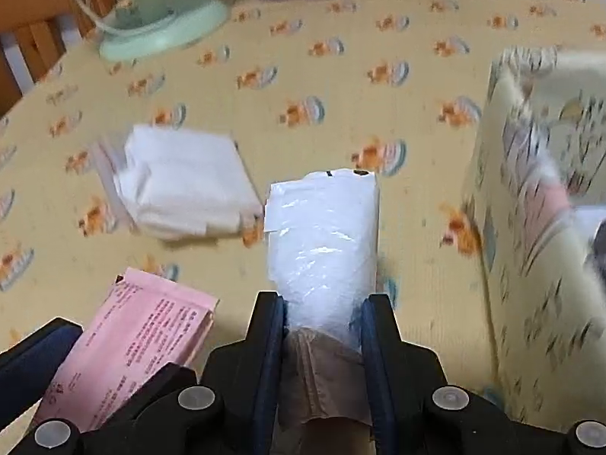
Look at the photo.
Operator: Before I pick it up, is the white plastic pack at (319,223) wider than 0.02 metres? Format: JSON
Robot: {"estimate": true}
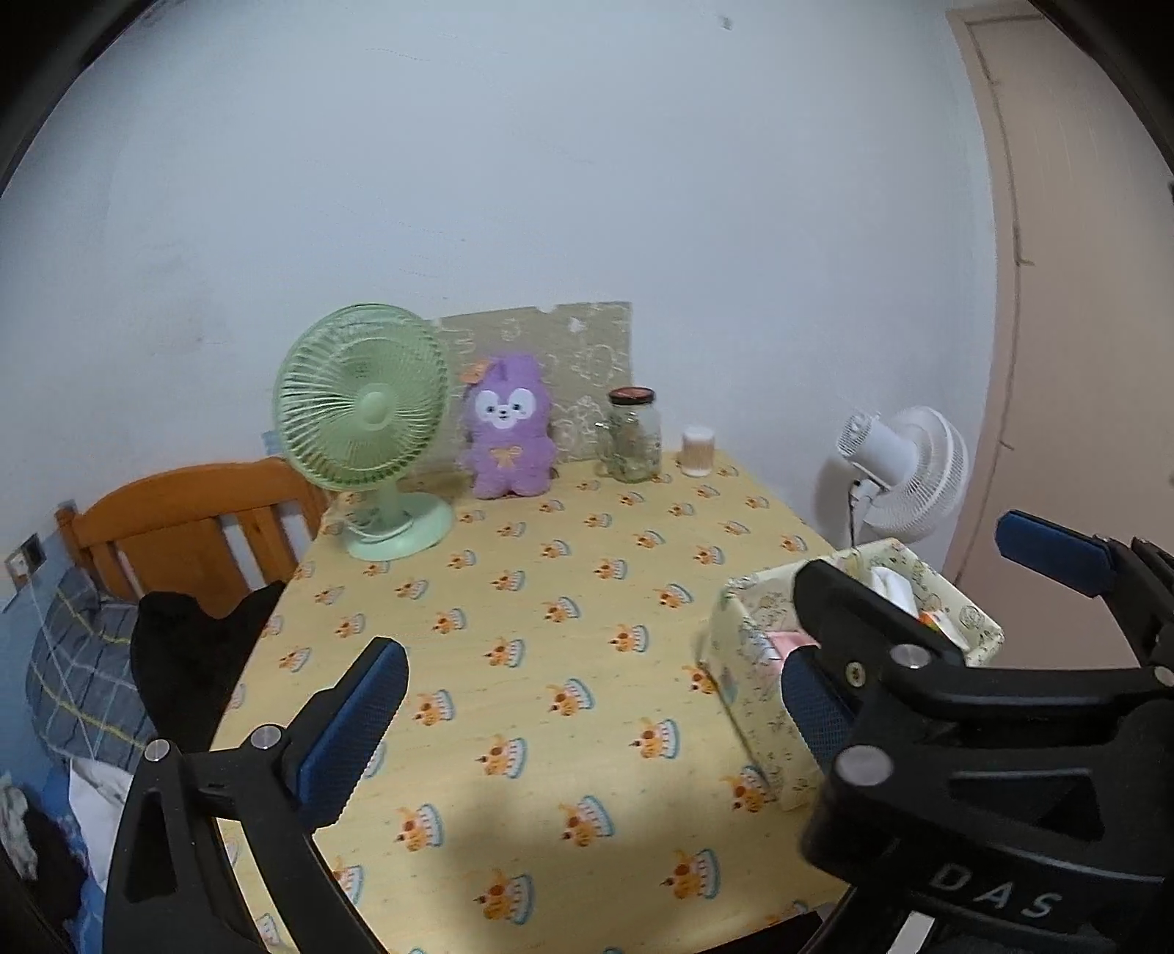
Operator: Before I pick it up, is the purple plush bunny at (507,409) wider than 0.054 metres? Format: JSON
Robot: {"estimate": true}
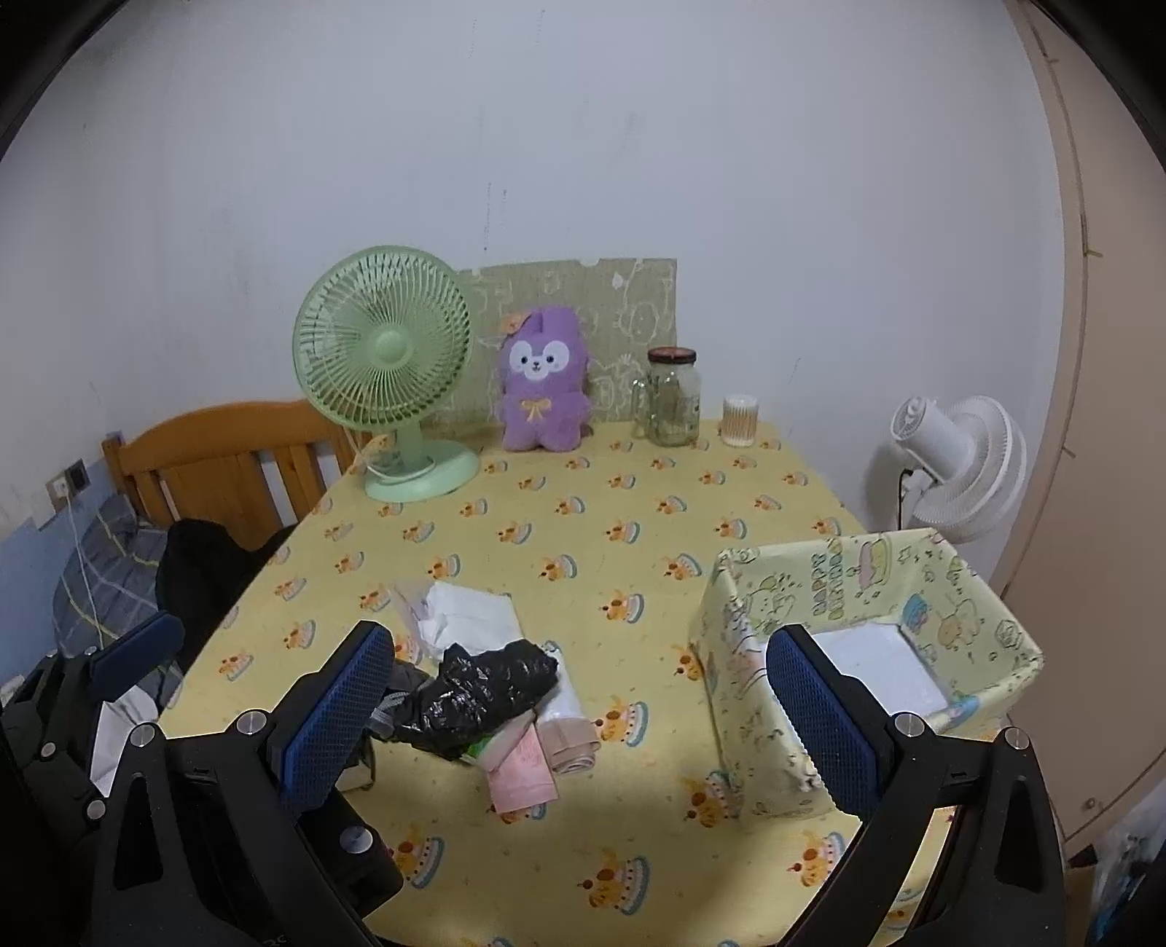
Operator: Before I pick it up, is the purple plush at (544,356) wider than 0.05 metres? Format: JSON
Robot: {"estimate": true}
